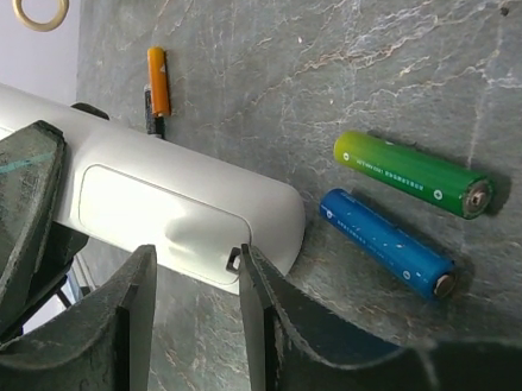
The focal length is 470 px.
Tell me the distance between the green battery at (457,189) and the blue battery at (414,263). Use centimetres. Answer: 2.1
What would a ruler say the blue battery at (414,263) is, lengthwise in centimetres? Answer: 4.2
